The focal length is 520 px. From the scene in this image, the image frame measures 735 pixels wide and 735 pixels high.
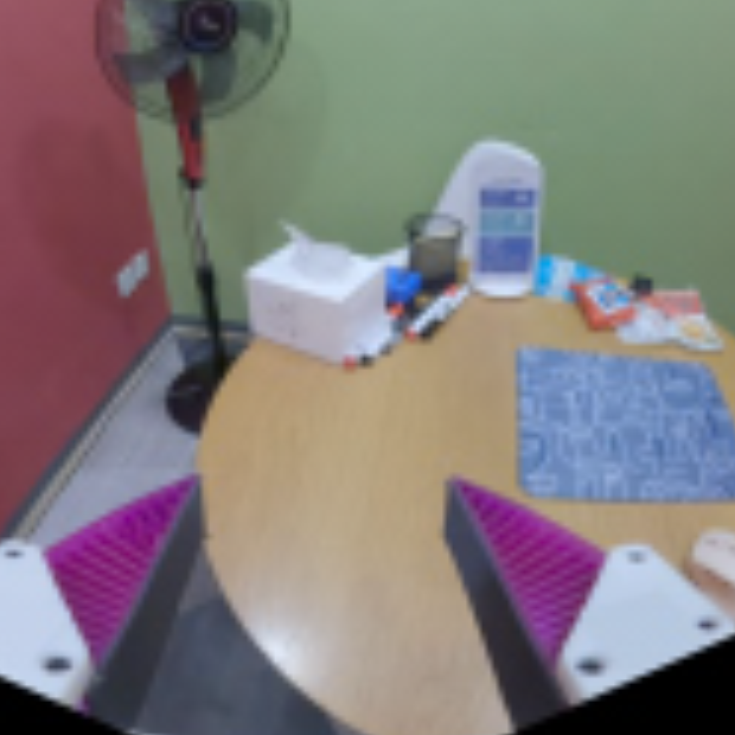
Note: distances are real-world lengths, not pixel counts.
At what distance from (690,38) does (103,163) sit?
1.81m

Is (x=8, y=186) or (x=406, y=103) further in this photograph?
(x=406, y=103)

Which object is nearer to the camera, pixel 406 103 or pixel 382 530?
pixel 382 530

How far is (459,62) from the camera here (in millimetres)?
1225

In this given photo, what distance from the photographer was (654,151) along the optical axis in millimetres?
1282

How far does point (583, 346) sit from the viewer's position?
26.68 inches

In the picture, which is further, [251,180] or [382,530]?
[251,180]

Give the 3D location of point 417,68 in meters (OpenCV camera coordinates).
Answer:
(0.155, -0.811, 1.252)

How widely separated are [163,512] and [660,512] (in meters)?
0.49

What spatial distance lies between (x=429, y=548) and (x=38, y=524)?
1.26 metres

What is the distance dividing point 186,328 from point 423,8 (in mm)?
1418

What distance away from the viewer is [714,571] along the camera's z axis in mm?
356

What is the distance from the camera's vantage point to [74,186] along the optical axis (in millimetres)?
1215

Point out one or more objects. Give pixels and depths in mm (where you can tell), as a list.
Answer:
- patterned mat [613,417]: 560 mm
- mouse [732,560]
- round table [370,524]: 464 mm

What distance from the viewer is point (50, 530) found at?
1192mm

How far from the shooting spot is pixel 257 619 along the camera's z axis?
1.249 feet

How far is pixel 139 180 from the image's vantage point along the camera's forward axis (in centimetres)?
152.3

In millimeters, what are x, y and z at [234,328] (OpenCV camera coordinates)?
(-494, -138, 1887)
